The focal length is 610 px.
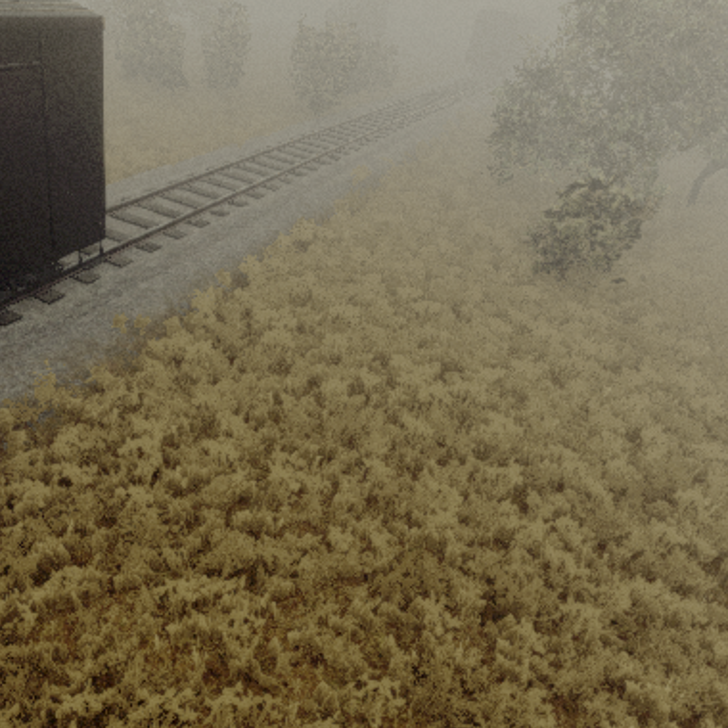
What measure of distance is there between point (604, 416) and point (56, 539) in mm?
9415

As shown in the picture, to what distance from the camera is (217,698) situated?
632 cm

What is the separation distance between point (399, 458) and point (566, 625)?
3385 mm

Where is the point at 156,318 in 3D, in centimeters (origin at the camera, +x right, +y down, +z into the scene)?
(-409, -89, 1154)

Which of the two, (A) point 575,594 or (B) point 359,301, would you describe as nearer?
(A) point 575,594

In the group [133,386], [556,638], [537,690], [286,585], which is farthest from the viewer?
[133,386]

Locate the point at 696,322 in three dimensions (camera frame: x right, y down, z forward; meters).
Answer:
(8.38, -1.08, 16.89)

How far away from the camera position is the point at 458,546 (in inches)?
336

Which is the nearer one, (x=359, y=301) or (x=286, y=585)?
(x=286, y=585)

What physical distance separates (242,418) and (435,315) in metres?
6.55

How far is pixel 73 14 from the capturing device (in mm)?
8491

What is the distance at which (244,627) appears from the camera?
675 centimetres

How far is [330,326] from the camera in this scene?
42.0ft

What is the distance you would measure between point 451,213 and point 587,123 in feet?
19.9

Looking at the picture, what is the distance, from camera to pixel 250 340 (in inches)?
491

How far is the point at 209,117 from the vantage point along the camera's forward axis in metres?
26.4

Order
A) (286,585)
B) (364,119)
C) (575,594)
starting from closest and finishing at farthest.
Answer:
1. (286,585)
2. (575,594)
3. (364,119)

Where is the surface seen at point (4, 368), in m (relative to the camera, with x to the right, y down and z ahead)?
(-5.75, 0.07, 9.16)

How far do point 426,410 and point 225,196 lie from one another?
30.6 feet

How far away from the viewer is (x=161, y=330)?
37.6 feet

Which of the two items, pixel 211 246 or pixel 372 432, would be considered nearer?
pixel 372 432

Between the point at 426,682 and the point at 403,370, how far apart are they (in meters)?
6.10

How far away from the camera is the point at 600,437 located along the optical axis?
12.1 metres
